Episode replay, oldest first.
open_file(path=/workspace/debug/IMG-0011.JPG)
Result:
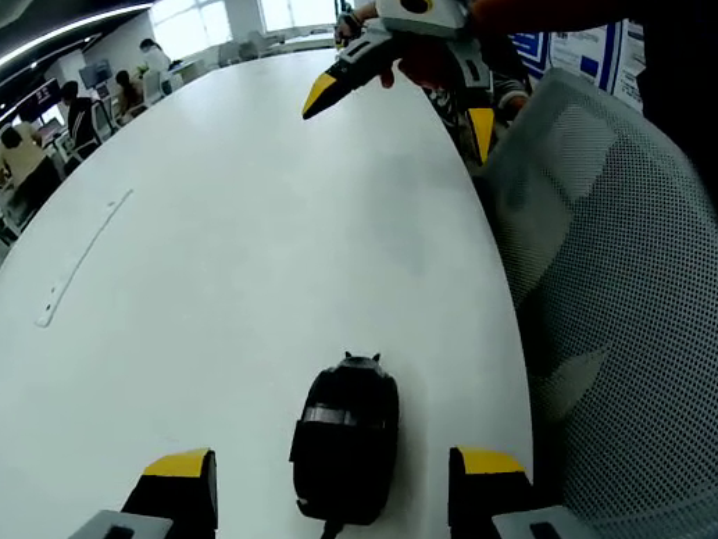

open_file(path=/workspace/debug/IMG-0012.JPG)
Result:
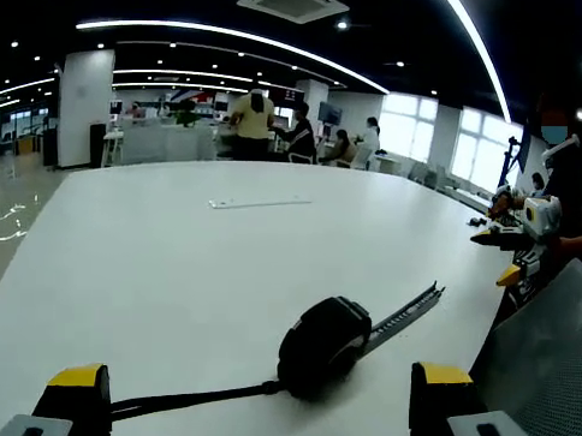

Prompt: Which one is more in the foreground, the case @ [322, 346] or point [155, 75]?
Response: The case @ [322, 346] and point [155, 75] differ in depth, and the closer of them is the case @ [322, 346].

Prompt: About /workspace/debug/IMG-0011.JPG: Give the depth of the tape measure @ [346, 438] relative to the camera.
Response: The camera sees the tape measure @ [346, 438] at a depth of 104mm.

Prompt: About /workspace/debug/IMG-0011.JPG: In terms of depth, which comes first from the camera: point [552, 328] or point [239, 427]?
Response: Of point [552, 328] and point [239, 427], the one in front from the camera's view is point [239, 427].

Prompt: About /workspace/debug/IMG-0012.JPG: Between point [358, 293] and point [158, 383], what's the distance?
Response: Measured point to point, point [358, 293] and point [158, 383] are 286mm apart.

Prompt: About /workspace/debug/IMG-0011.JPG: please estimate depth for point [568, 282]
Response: Seen from the camera, point [568, 282] lies at a depth of 204mm.

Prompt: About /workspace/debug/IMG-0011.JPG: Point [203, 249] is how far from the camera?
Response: Point [203, 249] has a depth from the camera of 306mm.

